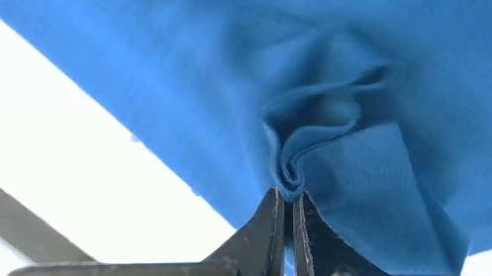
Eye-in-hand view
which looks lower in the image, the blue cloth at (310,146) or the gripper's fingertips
the gripper's fingertips
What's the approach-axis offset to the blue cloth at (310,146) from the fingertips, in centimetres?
3 centimetres
